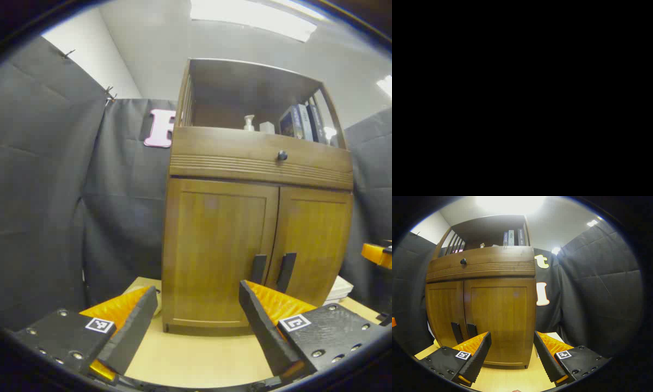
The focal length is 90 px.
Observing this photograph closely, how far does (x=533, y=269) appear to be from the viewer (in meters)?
0.296

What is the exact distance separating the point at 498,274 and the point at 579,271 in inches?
31.52

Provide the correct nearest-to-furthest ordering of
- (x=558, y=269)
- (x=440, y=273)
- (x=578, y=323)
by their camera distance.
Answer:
(x=440, y=273) < (x=578, y=323) < (x=558, y=269)

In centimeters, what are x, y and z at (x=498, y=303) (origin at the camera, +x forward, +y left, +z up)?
(29.4, 8.6, -3.8)

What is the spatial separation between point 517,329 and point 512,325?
2.9 centimetres

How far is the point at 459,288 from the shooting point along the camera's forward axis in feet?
0.886

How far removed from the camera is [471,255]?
268mm

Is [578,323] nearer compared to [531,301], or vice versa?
[531,301]

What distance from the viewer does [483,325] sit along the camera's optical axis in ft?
0.956

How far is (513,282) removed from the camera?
296 mm

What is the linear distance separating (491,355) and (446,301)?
36.1 centimetres

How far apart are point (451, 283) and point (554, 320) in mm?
1068

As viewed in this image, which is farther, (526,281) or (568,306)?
(568,306)

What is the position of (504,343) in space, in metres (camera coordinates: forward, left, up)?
(0.307, 0.069, -0.234)

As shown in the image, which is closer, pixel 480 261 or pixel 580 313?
pixel 480 261

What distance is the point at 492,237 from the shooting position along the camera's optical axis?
587 mm

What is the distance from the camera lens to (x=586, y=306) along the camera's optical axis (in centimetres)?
65.1

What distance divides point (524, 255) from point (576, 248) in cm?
81.2

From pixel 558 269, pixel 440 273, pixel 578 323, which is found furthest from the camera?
pixel 558 269

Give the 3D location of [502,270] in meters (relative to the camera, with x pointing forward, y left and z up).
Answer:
(0.286, 0.070, 0.095)

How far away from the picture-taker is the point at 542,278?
101.3 centimetres

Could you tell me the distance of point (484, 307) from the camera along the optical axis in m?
0.289

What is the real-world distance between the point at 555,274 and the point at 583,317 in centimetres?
64.9
